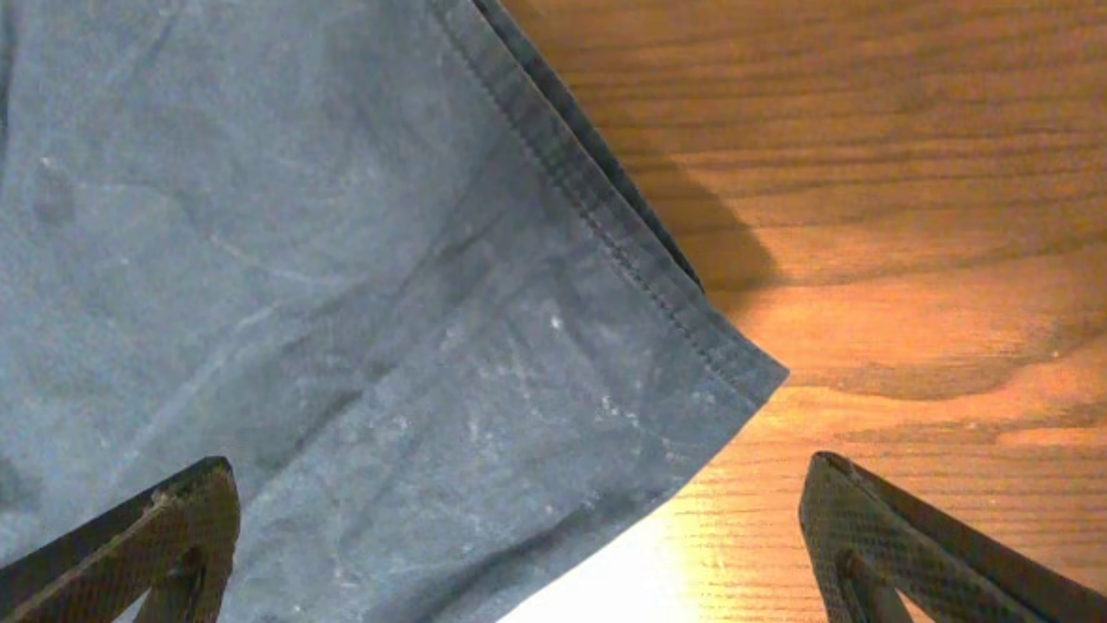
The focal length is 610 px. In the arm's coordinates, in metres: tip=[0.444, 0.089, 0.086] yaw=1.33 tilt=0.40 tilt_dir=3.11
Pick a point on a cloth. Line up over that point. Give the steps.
Cloth: at (301, 258)
Where the gripper would land: (541, 384)
Error right in the image ≈ -0.077 m
Error up in the image ≈ 0.039 m
Image right, in the arm's axes = (cos(yaw), sin(yaw)) = (cos(1.33), sin(1.33)) = (0.238, 0.971)
Image up, in the arm's axes = (-sin(yaw), cos(yaw)) = (-0.971, 0.238)
Move = error right * image right + error up * image up = -0.077 * (0.238, 0.971) + 0.039 * (-0.971, 0.238) = (-0.056, -0.065) m
Goal = tip + move = (0.444, 0.089) + (-0.056, -0.065) = (0.388, 0.024) m
Length of the move = sqrt((-0.056)^2 + (-0.065)^2) = 0.086 m
Lined up already (within 0.02 m)? 0.086 >= 0.02, so no
